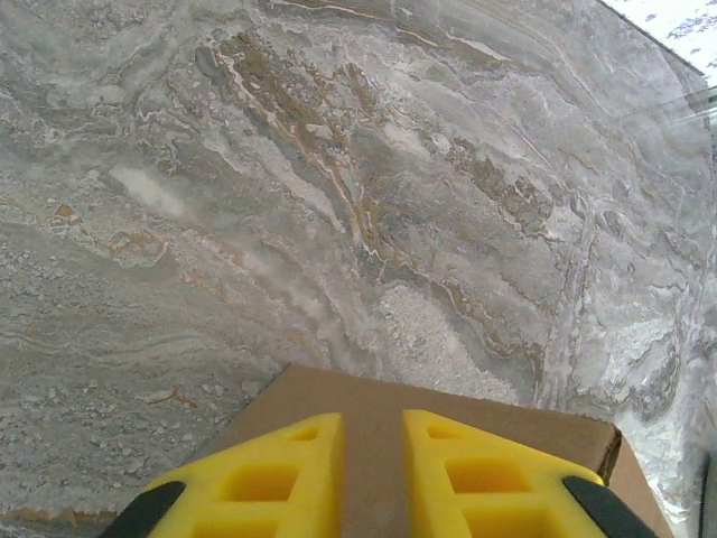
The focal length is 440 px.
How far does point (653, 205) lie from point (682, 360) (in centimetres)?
17.8

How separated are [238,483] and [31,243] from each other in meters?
0.157

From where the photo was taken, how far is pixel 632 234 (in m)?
0.442

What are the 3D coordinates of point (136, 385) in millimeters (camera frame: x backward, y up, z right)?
(-188, -50, -98)

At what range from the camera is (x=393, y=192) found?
27.4 cm

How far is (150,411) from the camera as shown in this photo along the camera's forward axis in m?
0.191

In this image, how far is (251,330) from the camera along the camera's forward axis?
0.716ft

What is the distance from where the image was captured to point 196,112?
21.0 centimetres

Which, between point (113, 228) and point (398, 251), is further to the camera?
point (398, 251)

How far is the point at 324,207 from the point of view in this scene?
245 millimetres

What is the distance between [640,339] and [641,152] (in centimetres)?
19.7

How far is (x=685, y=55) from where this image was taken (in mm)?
540

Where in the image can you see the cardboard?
[448, 397]

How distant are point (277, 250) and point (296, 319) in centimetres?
3.8

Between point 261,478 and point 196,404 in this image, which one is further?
point 196,404

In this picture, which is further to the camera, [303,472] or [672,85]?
[672,85]

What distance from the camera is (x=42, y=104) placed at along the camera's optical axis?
176 mm

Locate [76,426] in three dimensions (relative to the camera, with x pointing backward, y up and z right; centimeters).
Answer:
(-17.5, -6.3, -11.6)
